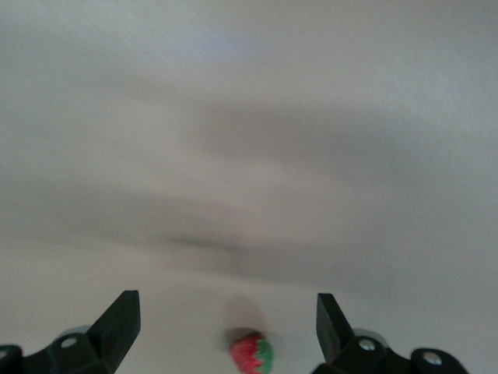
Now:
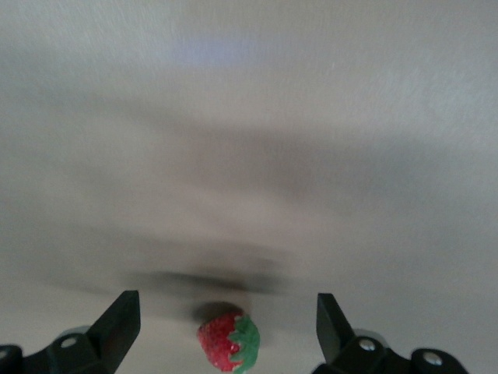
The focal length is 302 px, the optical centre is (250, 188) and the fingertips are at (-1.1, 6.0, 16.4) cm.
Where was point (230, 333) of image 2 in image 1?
[254, 353]
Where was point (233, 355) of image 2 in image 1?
[256, 367]
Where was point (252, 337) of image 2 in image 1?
[268, 355]
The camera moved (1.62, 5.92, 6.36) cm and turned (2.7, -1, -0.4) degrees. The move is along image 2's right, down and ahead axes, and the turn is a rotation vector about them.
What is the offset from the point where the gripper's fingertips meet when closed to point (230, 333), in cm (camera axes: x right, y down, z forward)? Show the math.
Match in image 1: (254, 353)
Lens distortion: small
With the camera's turn undone = (254, 353) rotated by (-2.7, 1, 0.4) degrees = (258, 372)
Shift in y = 372 - 333 = 39 px
Pixels from centre = 372 - 188 = 184 px
Depth = (focal length * move down - pixels from centre * move ahead) / shift = (302 * 5.92 - 184 * 6.36) / 39 = (1787.84 - 1170.24) / 39 = 617.6 / 39 = 15.8 cm
Right of the camera = (x - centre x) * depth / focal length = (230 - 250) * 15.8 / 302 = -1.0 cm
Down from the camera = (y - centre y) * depth / focal length = (333 - 188) * 15.8 / 302 = 7.6 cm
Offset = (right, down, depth) - fingertips = (-1.0, 7.6, 15.8) - (-1.1, 6.0, 16.4) = (0.1, 1.6, -0.6) cm
Between the fingers? maybe
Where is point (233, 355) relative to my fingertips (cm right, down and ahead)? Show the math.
Match in image 1: (256, 367)
Lens distortion: small
With the camera's turn undone = (256, 367) rotated by (-2.7, 1, 0.4) degrees = (260, 387)
Shift in y = 387 - 355 = 32 px
Pixels from centre = 387 - 188 = 199 px
Depth = (focal length * move down - pixels from centre * move ahead) / shift = (302 * 5.92 - 199 * 6.36) / 32 = (1787.84 - 1265.64) / 32 = 522.2 / 32 = 16.3 cm
Right of the camera ≈ -1.0 cm
Down from the camera ≈ 9.2 cm
Offset = (right, down, depth) - fingertips = (-1.0, 9.2, 16.3) - (-1.1, 6.0, 16.4) = (0.1, 3.2, -0.1) cm
Between the fingers? no
